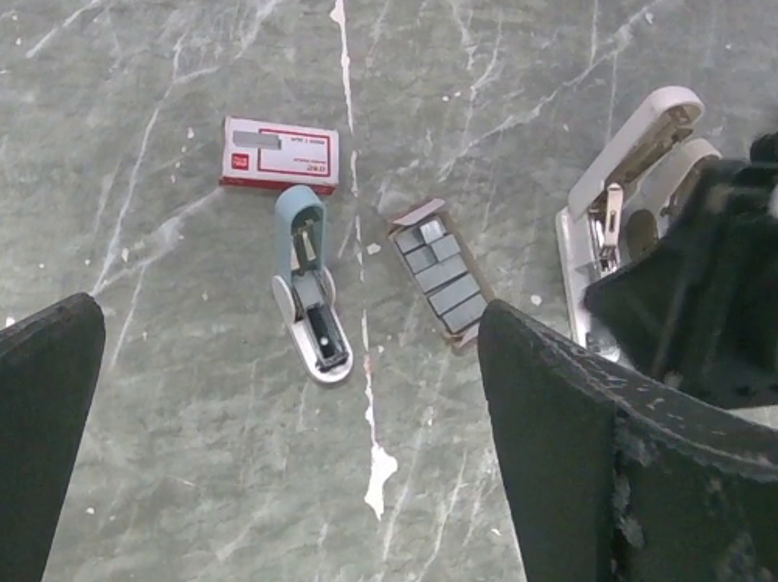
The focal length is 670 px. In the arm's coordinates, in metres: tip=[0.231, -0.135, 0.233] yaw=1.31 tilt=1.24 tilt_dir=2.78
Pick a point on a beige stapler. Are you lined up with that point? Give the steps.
Beige stapler: at (626, 190)
Where the gripper would land if lowered straight down: (178, 400)
Offset right in the picture: about 0.257 m
Offset up in the picture: about 0.132 m
Picture right, in the arm's axes = (cos(yaw), sin(yaw)) = (cos(1.31), sin(1.31)) = (0.258, 0.966)
Picture up, in the arm's axes = (-sin(yaw), cos(yaw)) = (-0.966, 0.258)
Move = offset right * picture right + offset up * picture up = 0.257 * (0.258, 0.966) + 0.132 * (-0.966, 0.258) = (-0.061, 0.282) m
Goal = tip + move = (0.231, -0.135) + (-0.061, 0.282) = (0.170, 0.147) m
Length of the move = sqrt((-0.061)^2 + 0.282^2) = 0.289 m
Lined up (within 0.02 m)? 0.289 >= 0.02, so no
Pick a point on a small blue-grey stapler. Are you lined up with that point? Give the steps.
Small blue-grey stapler: at (308, 303)
Where the gripper would land if lowered straight down: (178, 400)
Offset right in the picture: about 0.064 m
Offset up in the picture: about 0.053 m
Picture right, in the arm's axes = (cos(yaw), sin(yaw)) = (cos(1.31), sin(1.31)) = (0.258, 0.966)
Picture up, in the arm's axes = (-sin(yaw), cos(yaw)) = (-0.966, 0.258)
Move = offset right * picture right + offset up * picture up = 0.064 * (0.258, 0.966) + 0.053 * (-0.966, 0.258) = (-0.035, 0.075) m
Goal = tip + move = (0.231, -0.135) + (-0.035, 0.075) = (0.196, -0.060) m
Length of the move = sqrt((-0.035)^2 + 0.075^2) = 0.083 m
Lined up (within 0.02 m)? 0.083 >= 0.02, so no
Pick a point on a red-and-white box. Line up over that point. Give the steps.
Red-and-white box: at (280, 152)
Where the gripper would land if lowered straight down: (178, 400)
Offset right in the picture: about 0.045 m
Offset up in the picture: about 0.141 m
Picture right, in the arm's axes = (cos(yaw), sin(yaw)) = (cos(1.31), sin(1.31)) = (0.258, 0.966)
Picture up, in the arm's axes = (-sin(yaw), cos(yaw)) = (-0.966, 0.258)
Move = offset right * picture right + offset up * picture up = 0.045 * (0.258, 0.966) + 0.141 * (-0.966, 0.258) = (-0.125, 0.080) m
Goal = tip + move = (0.231, -0.135) + (-0.125, 0.080) = (0.106, -0.055) m
Length of the move = sqrt((-0.125)^2 + 0.080^2) = 0.148 m
Lined up before moving (within 0.02 m)? 0.148 >= 0.02, so no
